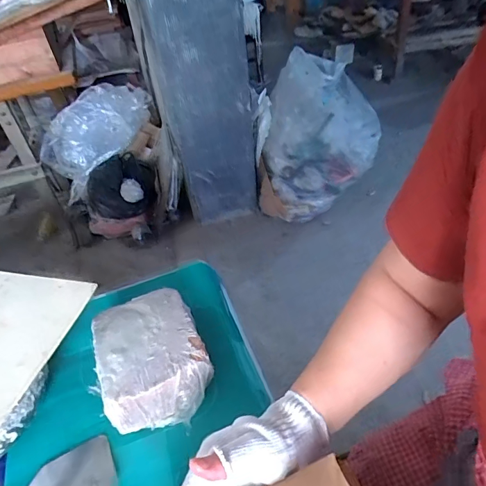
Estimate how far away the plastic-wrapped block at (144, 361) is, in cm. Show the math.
Edges: (125, 302), (174, 425)
Physical span ≈ 15.6 cm
Span in pixels = sqrt((174 - 125)^2 + (425 - 302)^2) = 132 px
Focal length ≈ 410 px
Depth = focal length * physical span / span in pixels = 410 * 15.6 / 132 = 48.5 cm
